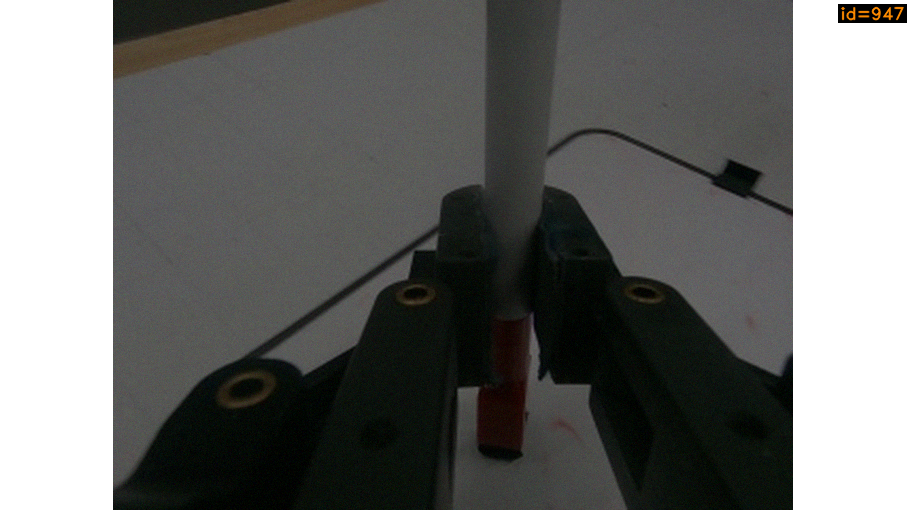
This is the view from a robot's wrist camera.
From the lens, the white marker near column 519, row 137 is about 8 centimetres away.
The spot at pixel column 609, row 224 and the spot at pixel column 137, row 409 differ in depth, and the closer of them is the spot at pixel column 137, row 409.
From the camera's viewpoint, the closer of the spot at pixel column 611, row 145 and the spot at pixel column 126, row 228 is the spot at pixel column 126, row 228.
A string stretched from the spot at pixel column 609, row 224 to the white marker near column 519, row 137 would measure 11 centimetres.
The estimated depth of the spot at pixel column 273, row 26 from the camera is 34 centimetres.
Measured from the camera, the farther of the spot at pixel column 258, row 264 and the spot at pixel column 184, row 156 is the spot at pixel column 184, row 156.
